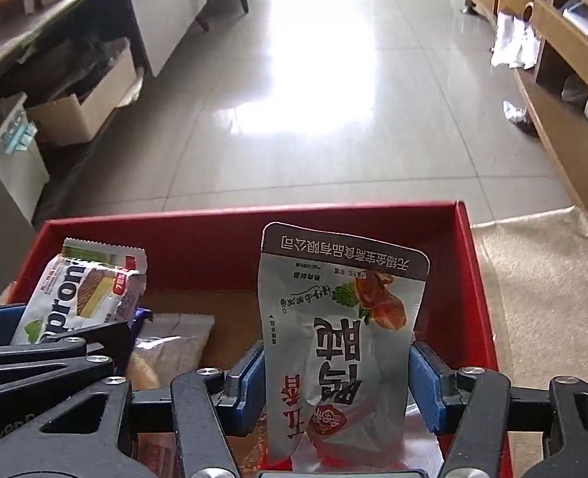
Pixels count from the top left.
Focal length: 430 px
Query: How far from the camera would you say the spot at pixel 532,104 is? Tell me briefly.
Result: About 662 millimetres.
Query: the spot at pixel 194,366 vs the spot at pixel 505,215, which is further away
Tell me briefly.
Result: Probably the spot at pixel 505,215.
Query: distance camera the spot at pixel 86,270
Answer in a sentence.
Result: That's 186 millimetres.
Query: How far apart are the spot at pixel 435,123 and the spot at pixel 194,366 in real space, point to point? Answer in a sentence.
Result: I'd say 770 millimetres.
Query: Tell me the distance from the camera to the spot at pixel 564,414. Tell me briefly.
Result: About 66 millimetres from the camera.
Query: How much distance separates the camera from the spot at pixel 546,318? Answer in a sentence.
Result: The camera is 239 millimetres from the spot at pixel 546,318.
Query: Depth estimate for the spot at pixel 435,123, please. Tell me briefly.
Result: Roughly 850 millimetres from the viewpoint.
